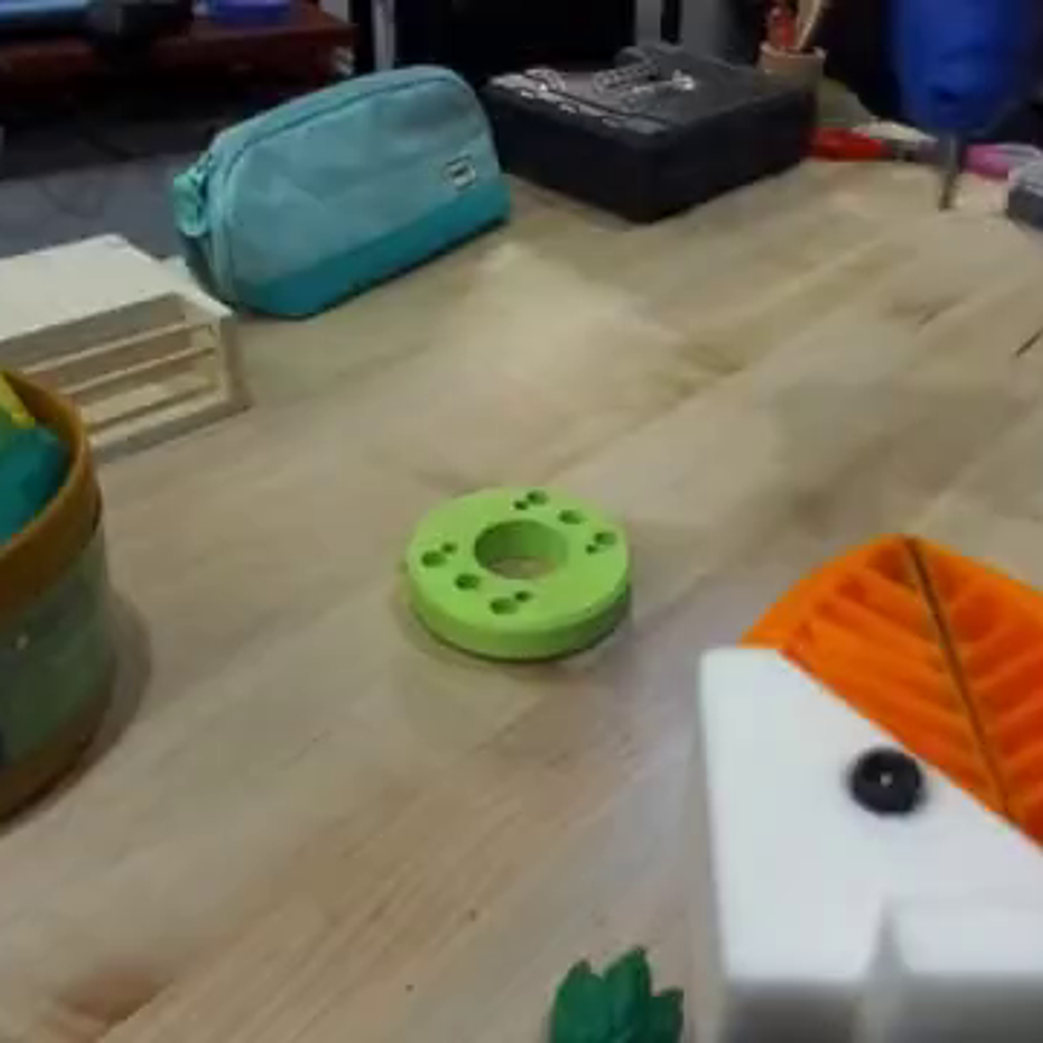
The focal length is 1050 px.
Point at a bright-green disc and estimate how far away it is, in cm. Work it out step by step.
Position in the image: (517, 563)
Edge pixels: (409, 573), (630, 573)
Size in pixels = 630 - 409 = 221 px
Actual size ≈ 8.4 cm
Distance = focal length × actual size / size in pixels = 1050 × 8.4 / 221 = 39.9 cm
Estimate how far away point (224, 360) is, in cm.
49.0
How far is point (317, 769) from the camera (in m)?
0.35
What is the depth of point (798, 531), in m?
0.48
